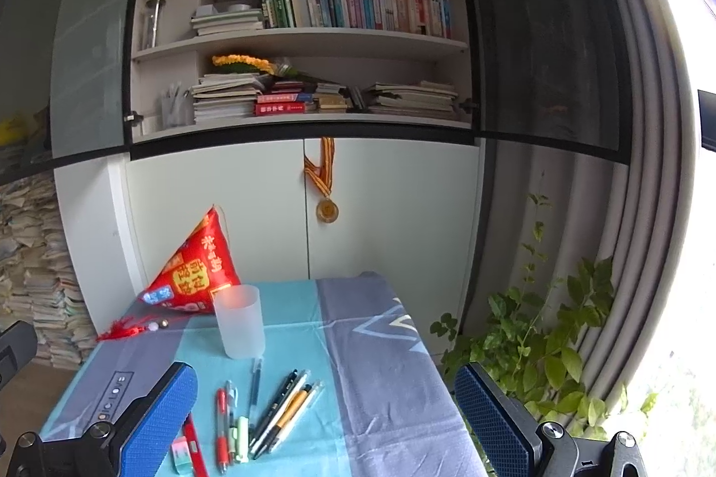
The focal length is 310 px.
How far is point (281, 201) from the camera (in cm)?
80.4
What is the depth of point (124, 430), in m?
0.063
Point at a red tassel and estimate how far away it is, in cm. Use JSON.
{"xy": [119, 328], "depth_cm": 49.2}
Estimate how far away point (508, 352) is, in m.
0.564
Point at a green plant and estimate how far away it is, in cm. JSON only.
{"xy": [533, 360], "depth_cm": 53.4}
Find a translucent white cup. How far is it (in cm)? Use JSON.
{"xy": [239, 315], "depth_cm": 41.1}
